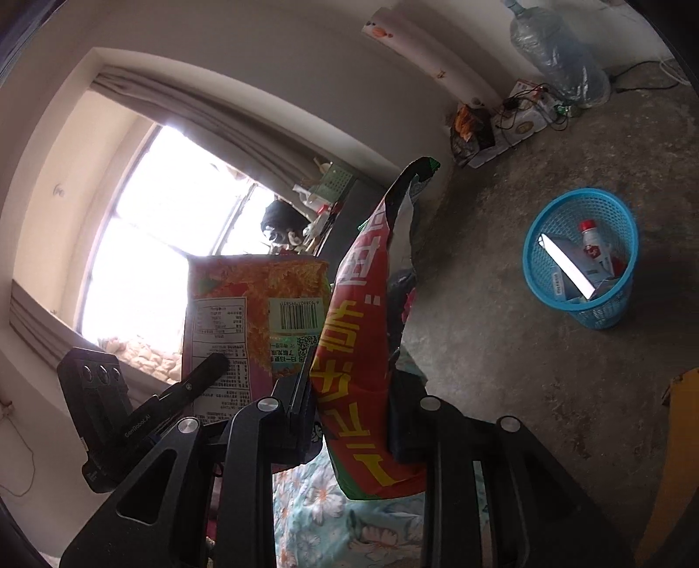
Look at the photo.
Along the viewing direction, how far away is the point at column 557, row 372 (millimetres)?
Its depth is about 456 mm.

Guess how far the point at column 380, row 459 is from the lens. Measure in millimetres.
Its depth is about 88 mm.

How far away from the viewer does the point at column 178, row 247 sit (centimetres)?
229.5 cm.

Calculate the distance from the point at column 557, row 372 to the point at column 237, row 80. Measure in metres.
The distance is about 1.588 m.

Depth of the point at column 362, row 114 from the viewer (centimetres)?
The depth is 109.5 cm.

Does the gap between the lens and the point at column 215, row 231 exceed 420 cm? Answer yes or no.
No

